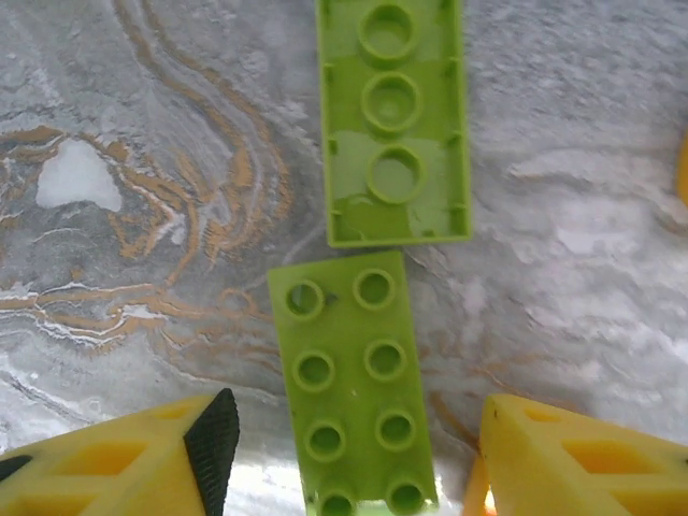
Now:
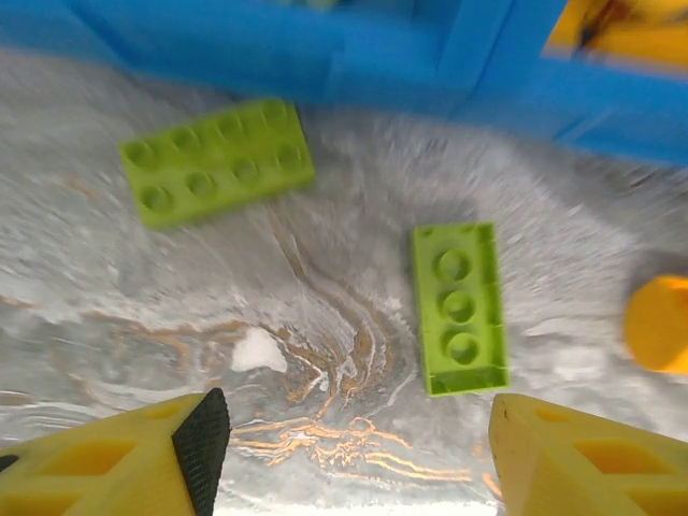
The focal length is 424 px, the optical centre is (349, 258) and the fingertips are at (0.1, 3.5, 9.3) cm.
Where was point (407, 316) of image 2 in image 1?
[315, 132]
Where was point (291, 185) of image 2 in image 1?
out of view
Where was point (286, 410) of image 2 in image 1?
[119, 271]
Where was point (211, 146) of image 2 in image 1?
out of view
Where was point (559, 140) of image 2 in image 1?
out of view
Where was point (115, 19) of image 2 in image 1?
out of view
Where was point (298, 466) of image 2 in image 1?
[136, 358]
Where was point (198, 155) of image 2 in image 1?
out of view
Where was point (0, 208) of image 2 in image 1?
out of view
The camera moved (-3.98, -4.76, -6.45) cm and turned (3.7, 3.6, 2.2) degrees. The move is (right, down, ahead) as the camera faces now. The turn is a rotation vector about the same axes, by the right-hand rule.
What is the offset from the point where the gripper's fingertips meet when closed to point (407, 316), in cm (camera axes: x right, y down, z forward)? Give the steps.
Same point in image 1: (315, 132)
Lens distortion: small
Without the rotation = (315, 132) rotated by (-3.7, -3.6, -2.2) degrees = (285, 162)
Parallax in y = 162 - 316 = -154 px
Pixels from centre = 162 - 258 = -96 px
Depth = (focal length * move down - pixels from centre * move ahead) / parallax = (424 * (-4.76) - (-96) * (-6.45)) / (-154) = (-2018.24 - 619.2) / (-154) = -2637.44 / (-154) = 17.1 cm
Right of the camera = (x - centre x) * depth / focal length = (407 - 349) * 17.1 / 424 = 2.3 cm
Down from the camera = (y - centre y) * depth / focal length = (316 - 258) * 17.1 / 424 = 2.3 cm
From the fingertips = (right, down, depth) - fingertips = (2.3, 2.3, 17.1) - (0.1, 3.5, 9.3) = (2.2, -1.2, 7.8) cm
Would the fingertips close on that exact spot? no
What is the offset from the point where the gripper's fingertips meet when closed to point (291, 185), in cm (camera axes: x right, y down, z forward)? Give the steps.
Same point in image 1: out of view, so can't triangulate
Depth by eye ~ 15.6 cm
Right of the camera = (x - centre x) * depth / focal length = (291 - 349) * 15.6 / 424 = -2.1 cm
Down from the camera = (y - centre y) * depth / focal length = (185 - 258) * 15.6 / 424 = -2.7 cm
From the fingertips = (right, down, depth) - fingertips = (-2.1, -2.7, 15.6) - (0.1, 3.5, 9.3) = (-2.2, -6.2, 6.3) cm
Would the fingertips close on that exact spot? no
